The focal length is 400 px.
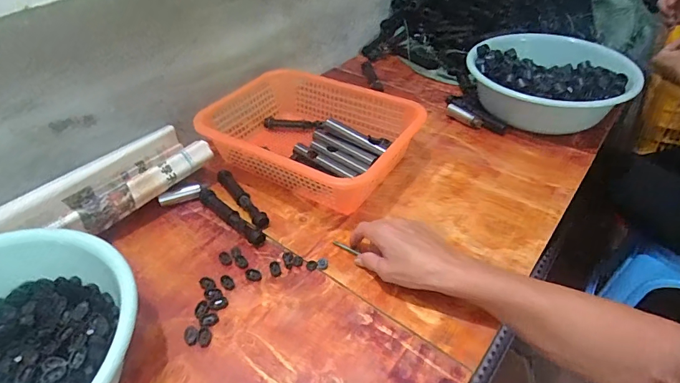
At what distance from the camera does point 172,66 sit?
0.66 meters

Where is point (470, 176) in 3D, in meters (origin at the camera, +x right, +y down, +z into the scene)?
(0.218, -0.025, 0.670)

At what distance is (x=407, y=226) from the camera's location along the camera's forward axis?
0.50m

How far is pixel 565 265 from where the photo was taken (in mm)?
1253

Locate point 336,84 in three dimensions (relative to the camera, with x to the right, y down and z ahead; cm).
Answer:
(-0.7, -19.8, 74.4)

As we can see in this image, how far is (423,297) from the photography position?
0.50m

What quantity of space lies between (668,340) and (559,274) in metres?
0.96

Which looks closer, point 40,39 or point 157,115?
point 40,39

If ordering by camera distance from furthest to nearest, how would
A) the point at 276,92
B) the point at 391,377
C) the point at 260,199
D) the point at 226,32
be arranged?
the point at 276,92 → the point at 226,32 → the point at 260,199 → the point at 391,377

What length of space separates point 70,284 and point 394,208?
446mm

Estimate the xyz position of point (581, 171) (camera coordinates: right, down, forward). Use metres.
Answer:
(0.402, -0.034, 0.667)

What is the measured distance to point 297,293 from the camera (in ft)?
1.68

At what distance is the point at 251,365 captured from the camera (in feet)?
1.45

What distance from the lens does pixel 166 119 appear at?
0.69 metres

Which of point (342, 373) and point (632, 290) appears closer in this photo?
point (342, 373)

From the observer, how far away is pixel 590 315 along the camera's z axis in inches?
16.12

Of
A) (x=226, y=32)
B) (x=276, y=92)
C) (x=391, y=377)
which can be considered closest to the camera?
(x=391, y=377)

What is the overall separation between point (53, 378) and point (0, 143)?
31.2 centimetres

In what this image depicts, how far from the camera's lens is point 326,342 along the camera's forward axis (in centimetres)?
46.1

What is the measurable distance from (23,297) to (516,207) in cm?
67.3

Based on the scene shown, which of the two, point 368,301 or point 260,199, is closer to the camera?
point 368,301

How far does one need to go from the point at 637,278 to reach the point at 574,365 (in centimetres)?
66.3

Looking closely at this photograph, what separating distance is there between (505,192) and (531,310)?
9.97 inches
